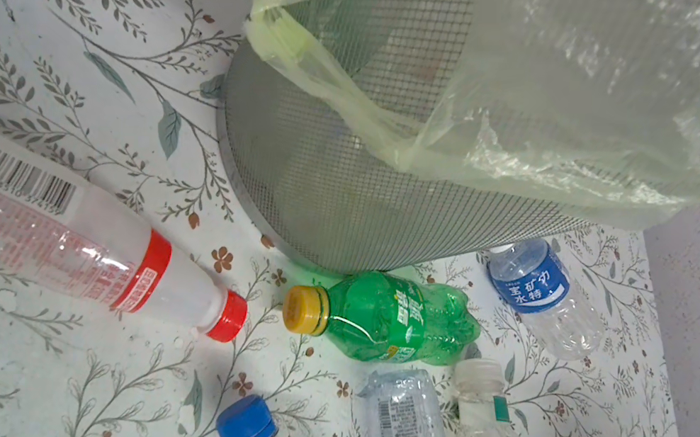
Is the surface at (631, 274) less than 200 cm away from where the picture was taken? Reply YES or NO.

YES

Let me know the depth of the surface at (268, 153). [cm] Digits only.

29.4

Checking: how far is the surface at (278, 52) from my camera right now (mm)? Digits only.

216

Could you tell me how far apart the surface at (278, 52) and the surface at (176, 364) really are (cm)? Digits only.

18.2

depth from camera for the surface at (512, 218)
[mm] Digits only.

235

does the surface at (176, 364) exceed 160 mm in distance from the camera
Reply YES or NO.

YES

